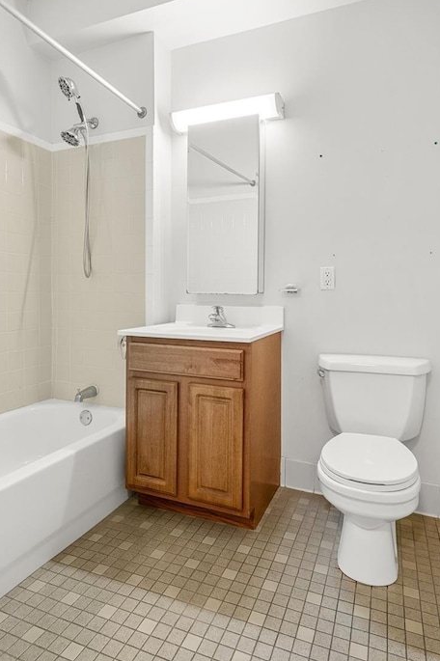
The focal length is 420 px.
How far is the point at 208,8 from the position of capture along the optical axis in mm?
2113

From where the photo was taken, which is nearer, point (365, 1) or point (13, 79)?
point (365, 1)

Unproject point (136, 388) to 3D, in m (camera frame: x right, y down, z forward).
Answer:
(-0.39, 0.28, 2.02)

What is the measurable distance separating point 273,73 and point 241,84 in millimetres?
180

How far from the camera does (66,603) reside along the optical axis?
142 cm

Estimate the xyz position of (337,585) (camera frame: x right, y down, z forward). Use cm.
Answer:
(42, 91, 146)

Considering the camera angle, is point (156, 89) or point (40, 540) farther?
point (156, 89)

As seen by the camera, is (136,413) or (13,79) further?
(13,79)

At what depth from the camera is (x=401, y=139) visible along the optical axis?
6.39ft

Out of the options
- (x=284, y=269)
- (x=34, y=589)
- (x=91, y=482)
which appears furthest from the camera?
(x=284, y=269)

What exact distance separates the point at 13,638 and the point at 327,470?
43.8 inches

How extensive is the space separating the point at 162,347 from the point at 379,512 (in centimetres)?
112

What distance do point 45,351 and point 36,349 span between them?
0.28 ft

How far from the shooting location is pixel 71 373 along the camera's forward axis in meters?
2.69

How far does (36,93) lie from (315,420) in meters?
2.47

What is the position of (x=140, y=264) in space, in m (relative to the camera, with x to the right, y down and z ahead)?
(-0.45, -0.37, 2.47)

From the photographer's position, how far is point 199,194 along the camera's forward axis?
2.39 m

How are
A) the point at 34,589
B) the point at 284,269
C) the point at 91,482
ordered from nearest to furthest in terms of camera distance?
1. the point at 34,589
2. the point at 91,482
3. the point at 284,269

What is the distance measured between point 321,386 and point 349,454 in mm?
604

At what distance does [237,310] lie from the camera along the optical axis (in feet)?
7.58

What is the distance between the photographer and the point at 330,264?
2.10 meters

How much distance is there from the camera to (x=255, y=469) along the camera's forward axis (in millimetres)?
1842

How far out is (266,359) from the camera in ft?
6.54
